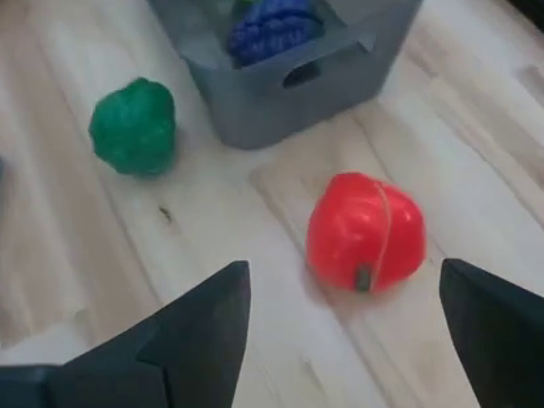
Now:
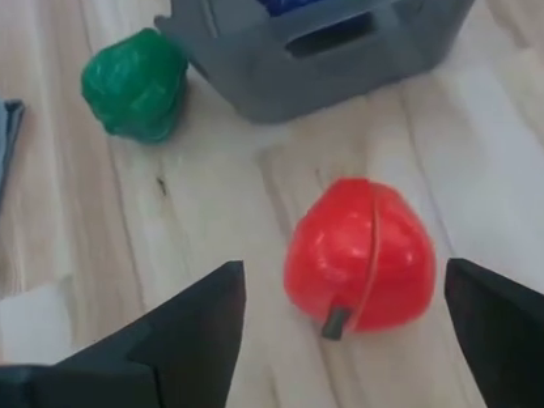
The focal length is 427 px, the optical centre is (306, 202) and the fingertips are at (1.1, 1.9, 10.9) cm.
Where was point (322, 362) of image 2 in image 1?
[341, 330]
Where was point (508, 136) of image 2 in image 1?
[440, 138]
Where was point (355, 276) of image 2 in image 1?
[372, 237]
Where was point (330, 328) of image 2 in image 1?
[359, 283]
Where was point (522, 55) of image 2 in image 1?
[434, 82]
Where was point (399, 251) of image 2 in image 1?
[400, 212]
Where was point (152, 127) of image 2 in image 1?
[159, 158]
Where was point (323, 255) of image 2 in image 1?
[344, 227]
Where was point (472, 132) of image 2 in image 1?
[415, 138]
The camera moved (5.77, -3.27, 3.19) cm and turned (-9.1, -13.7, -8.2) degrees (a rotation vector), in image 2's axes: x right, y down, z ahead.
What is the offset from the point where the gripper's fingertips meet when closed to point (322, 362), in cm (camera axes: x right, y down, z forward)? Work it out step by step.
In image 1: (341, 330)
Lens distortion: small
With the camera's turn undone = (341, 330) rotated by (9.1, 13.7, 8.2) degrees = (430, 274)
Disparity in x = 430 - 322 = 108 px
Pixels from centre = 430 - 306 = 124 px
Depth = (focal length * move right - pixels from centre * move ahead) / disparity = (427 * 5.77 - 124 * 3.19) / 108 = (2463.79 - 395.56) / 108 = 2068.23 / 108 = 19.2 cm
Right of the camera = (x - centre x) * depth / focal length = (322 - 306) * 19.2 / 427 = 0.7 cm
Down from the camera = (y - centre y) * depth / focal length = (362 - 202) * 19.2 / 427 = 7.2 cm
From the fingertips = (right, down, depth) - fingertips = (0.7, 7.2, 19.2) - (1.1, 1.9, 10.9) = (-0.4, 5.3, 8.3) cm
Between the fingers? no
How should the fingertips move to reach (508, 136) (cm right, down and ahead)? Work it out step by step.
In image 1: (440, 138)
Lens distortion: small
With the camera's turn undone = (440, 138) rotated by (9.1, 13.7, 8.2) degrees = (586, 85)
Disparity in x = 586 - 508 = 78 px
Pixels from centre = 586 - 306 = 280 px
Depth = (focal length * move right - pixels from centre * move ahead) / disparity = (427 * 5.77 - 280 * 3.19) / 78 = (2463.79 - 893.2) / 78 = 1570.59 / 78 = 20.1 cm
Right of the camera = (x - centre x) * depth / focal length = (508 - 306) * 20.1 / 427 = 9.5 cm
Down from the camera = (y - centre y) * depth / focal length = (136 - 202) * 20.1 / 427 = -3.1 cm
From the fingertips = (right, down, depth) - fingertips = (9.5, -3.1, 20.1) - (1.1, 1.9, 10.9) = (8.4, -5.0, 9.2) cm
Between the fingers? no
